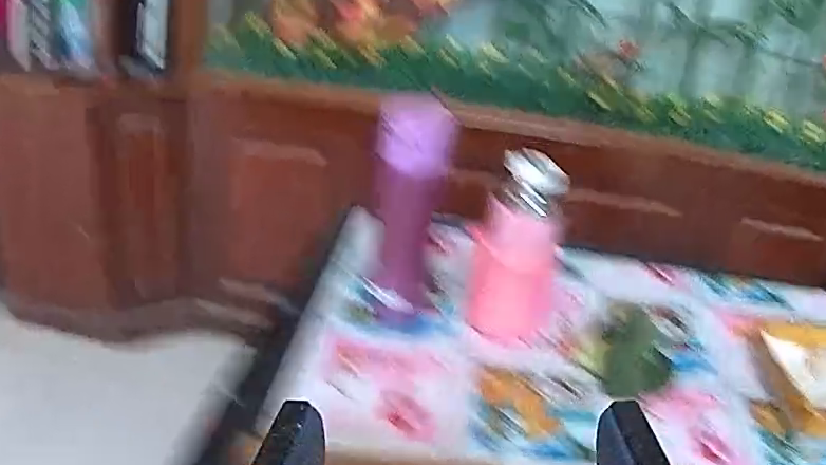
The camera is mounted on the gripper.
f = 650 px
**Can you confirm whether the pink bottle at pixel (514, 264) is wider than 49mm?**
yes

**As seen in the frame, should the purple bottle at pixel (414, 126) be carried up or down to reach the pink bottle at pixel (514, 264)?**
down

